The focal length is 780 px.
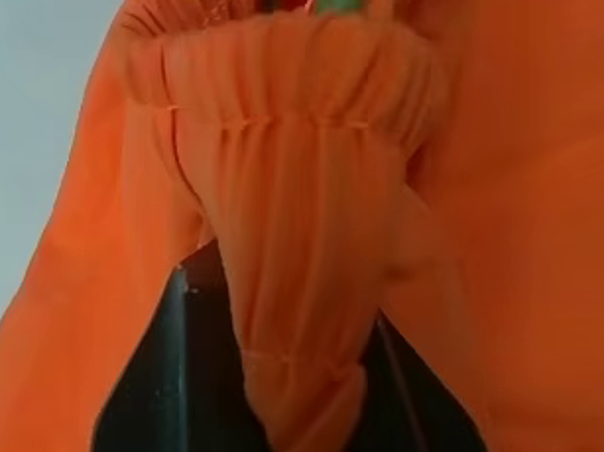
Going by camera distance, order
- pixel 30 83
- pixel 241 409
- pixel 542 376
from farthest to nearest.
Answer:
pixel 30 83 > pixel 542 376 > pixel 241 409

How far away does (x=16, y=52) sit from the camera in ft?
0.940

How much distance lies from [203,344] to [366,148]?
0.070 ft

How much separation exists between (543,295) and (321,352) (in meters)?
0.150

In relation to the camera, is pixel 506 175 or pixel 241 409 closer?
pixel 241 409

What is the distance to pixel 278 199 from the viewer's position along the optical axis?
6.3 centimetres

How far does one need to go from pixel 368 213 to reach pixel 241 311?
13 millimetres

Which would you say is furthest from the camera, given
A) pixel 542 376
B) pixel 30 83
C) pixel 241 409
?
pixel 30 83

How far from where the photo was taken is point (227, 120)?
0.216ft

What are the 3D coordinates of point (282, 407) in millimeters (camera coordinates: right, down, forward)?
(-2, 15, 64)

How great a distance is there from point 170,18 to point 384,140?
0.155ft

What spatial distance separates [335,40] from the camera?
6.3cm

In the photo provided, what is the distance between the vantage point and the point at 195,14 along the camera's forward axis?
0.103 m

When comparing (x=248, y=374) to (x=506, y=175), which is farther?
(x=506, y=175)

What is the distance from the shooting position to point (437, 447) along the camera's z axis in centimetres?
6.6

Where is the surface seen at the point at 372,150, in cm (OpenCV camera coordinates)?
(0.5, -0.6, 6.4)

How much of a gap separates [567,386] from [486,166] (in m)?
0.058

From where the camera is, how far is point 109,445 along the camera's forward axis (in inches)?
2.43

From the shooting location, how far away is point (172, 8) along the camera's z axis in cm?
10.1

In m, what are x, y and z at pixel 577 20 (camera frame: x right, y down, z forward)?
(0.070, -0.054, 0.214)

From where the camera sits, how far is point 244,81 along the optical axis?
0.065 m
